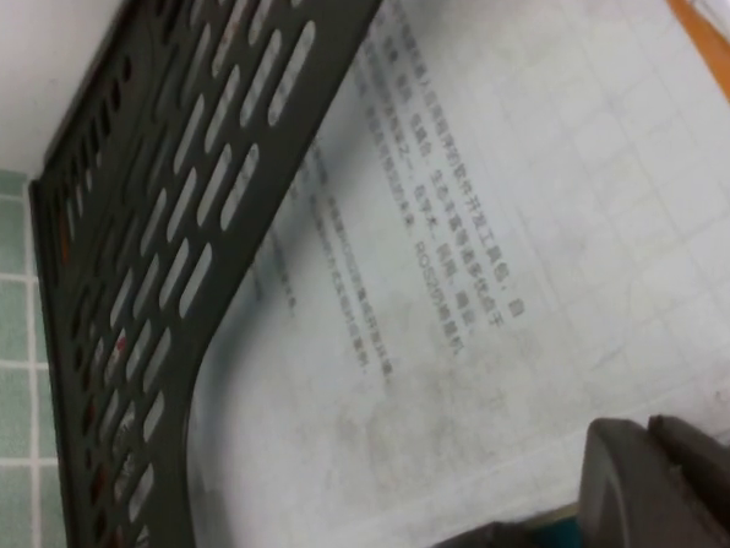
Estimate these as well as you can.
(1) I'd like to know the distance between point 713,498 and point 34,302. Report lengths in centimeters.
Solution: Approximately 33.8 cm.
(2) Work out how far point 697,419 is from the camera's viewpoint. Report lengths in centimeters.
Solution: 12.5 cm, roughly.
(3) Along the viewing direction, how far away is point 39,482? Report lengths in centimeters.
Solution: Somewhere near 32.0 cm.
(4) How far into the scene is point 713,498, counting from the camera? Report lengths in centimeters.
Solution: Close to 9.4 cm.
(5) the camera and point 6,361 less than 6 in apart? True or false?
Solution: false
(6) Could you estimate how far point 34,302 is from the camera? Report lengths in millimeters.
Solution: Roughly 363 mm from the viewpoint.
